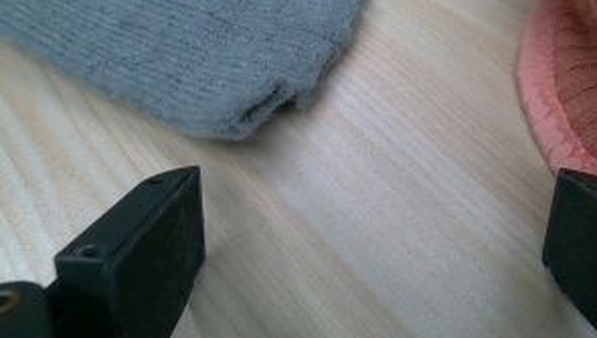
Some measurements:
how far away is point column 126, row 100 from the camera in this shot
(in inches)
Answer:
4.8 inches
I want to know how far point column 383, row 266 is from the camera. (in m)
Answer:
0.101 meters
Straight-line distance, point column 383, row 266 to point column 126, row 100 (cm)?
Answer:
8.0 centimeters
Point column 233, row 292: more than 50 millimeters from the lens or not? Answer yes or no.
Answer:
yes
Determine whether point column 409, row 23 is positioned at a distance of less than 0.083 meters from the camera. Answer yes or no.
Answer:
no
